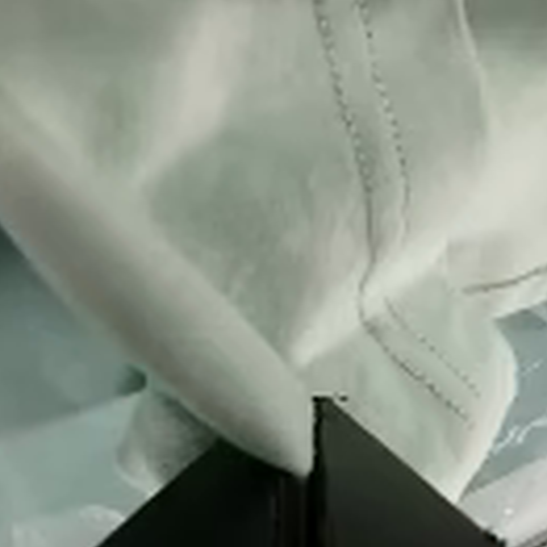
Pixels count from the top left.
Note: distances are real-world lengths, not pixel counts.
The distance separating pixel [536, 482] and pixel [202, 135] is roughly 21.3 cm.
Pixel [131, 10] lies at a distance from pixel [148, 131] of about 1.7 cm.
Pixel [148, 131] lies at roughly 13.7 cm from the camera.
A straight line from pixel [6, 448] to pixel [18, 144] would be 6.0 cm long.
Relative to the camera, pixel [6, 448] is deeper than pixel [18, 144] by 3.9 cm.
